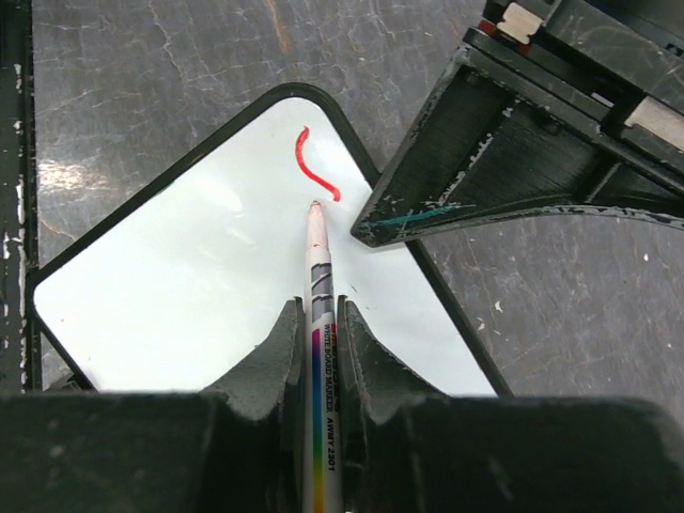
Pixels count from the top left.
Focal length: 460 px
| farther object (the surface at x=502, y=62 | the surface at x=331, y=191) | the surface at x=331, y=191 |
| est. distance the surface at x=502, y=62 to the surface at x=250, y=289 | 5.6 inches |
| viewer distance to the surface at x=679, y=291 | 20.0 inches |
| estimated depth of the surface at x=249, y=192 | 7.9 inches |
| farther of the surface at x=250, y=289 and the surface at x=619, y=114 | the surface at x=250, y=289 |
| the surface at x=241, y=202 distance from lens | 8.0 inches |
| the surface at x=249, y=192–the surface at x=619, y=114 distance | 5.4 inches |
